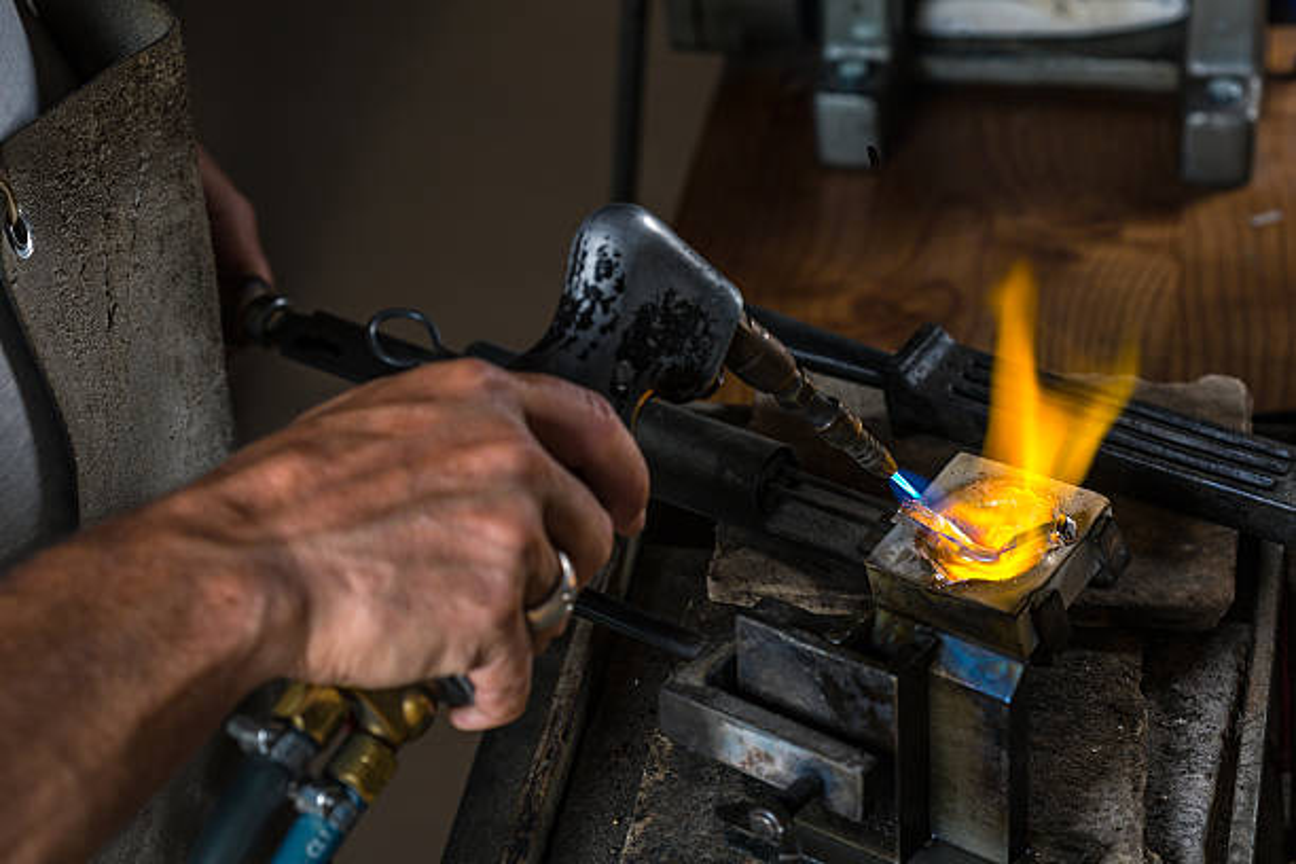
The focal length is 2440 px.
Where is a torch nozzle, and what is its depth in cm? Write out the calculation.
Pixel: (805, 397)
Edges: (735, 335), (915, 496)
Span in pixels = √((915 − 735)² + (496 − 335)²) = 241 px
Real span ≈ 6.3 cm
Distance from the camera = focal length × real span ÷ span in pixels = 2440 × 6.3 ÷ 241 = 63.8 cm
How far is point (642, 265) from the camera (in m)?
0.613
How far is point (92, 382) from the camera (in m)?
0.670
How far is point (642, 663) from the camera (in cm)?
71.6
